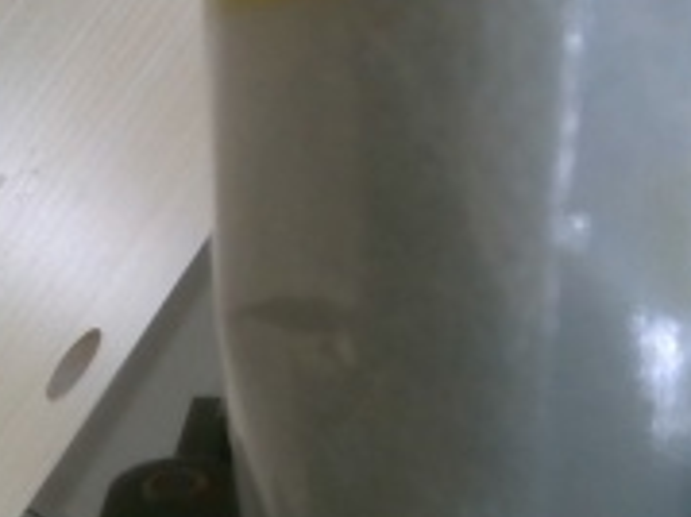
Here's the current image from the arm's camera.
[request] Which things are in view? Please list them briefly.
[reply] A pale surface with a hole, a shiny greyish object and a dark object.
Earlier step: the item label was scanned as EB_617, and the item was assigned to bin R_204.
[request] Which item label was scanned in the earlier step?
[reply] EB_617
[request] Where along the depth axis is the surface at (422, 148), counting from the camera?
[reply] About 57 millimetres.
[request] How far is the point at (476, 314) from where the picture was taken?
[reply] About 58 millimetres.
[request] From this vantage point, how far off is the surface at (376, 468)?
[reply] About 61 millimetres.
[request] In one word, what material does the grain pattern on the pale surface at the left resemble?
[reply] Wood
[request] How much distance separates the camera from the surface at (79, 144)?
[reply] About 372 millimetres.
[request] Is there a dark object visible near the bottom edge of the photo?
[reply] Yes, a dark object is visible near the bottom edge.
